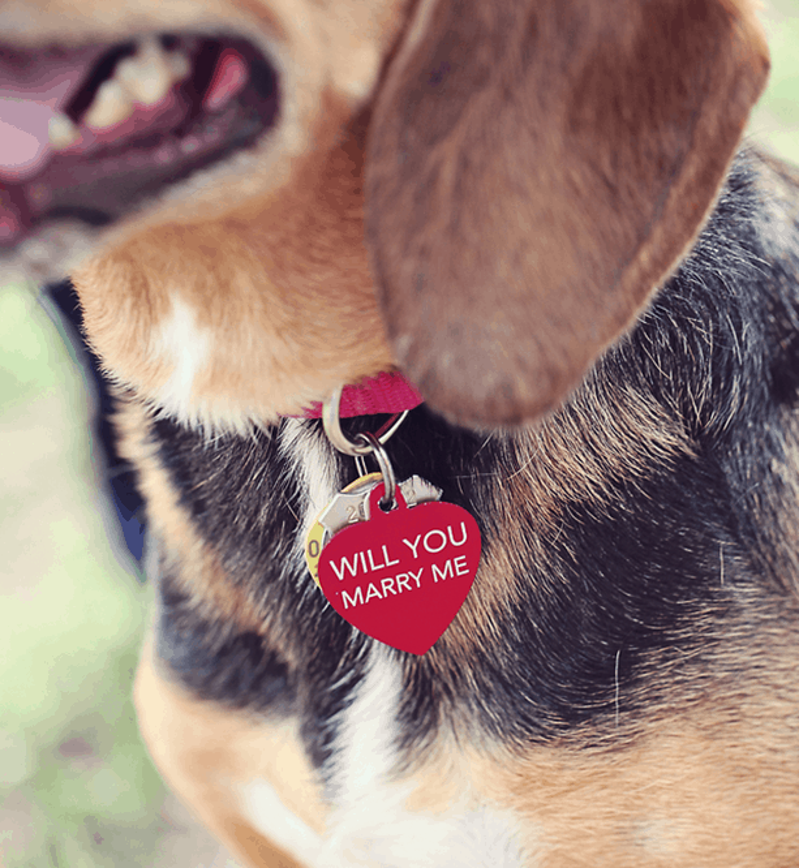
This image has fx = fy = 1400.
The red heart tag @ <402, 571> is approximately 35 millimetres in width.
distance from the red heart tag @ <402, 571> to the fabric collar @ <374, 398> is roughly 37 millimetres
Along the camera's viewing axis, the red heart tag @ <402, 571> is 295 millimetres out.
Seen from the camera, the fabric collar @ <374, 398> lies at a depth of 295 millimetres.
